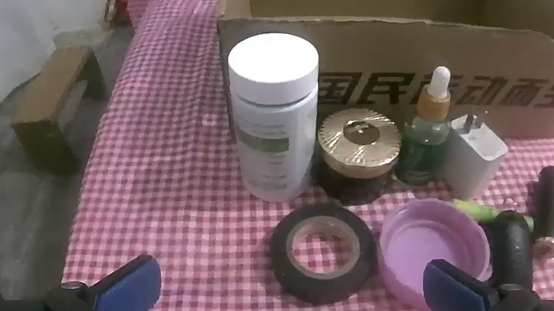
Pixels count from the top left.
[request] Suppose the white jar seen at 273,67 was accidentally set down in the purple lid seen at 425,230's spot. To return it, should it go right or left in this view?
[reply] left
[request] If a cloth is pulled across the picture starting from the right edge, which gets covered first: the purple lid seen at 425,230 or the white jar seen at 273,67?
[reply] the purple lid
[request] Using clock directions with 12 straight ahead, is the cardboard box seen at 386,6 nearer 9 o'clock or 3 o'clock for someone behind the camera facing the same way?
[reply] 3 o'clock
